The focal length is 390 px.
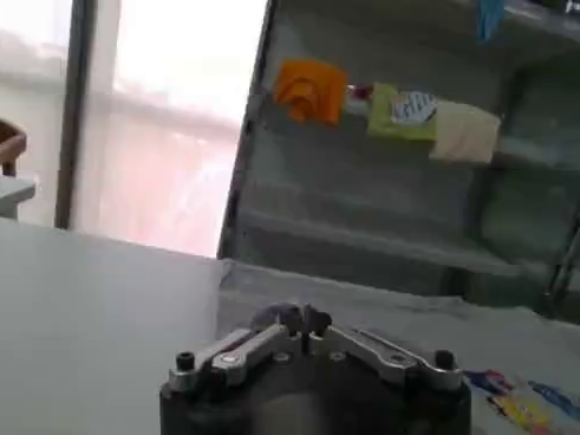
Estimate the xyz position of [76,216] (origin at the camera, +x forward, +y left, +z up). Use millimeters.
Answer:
(1671, 937, 3)

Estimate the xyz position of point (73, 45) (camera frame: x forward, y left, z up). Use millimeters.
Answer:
(1490, 843, 670)

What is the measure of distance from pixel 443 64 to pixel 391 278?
0.83 metres

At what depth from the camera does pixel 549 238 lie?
1.18 m

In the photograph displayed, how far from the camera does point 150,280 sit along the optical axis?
0.46 meters

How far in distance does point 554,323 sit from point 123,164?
1.55 metres

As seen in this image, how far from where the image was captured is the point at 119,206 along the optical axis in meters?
1.67

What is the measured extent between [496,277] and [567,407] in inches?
41.13

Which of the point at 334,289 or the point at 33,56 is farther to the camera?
the point at 33,56

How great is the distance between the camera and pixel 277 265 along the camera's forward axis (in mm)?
1516

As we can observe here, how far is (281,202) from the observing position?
4.217 feet

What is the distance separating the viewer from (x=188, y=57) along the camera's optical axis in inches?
60.26

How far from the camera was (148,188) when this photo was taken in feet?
5.42

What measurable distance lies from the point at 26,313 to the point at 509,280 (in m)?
1.36

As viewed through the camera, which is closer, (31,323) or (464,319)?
(31,323)

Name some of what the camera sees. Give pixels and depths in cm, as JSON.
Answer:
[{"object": "shirt", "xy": [408, 313], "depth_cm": 54.0}]

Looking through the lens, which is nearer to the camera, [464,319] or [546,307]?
[464,319]

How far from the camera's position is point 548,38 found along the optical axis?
1.17 m
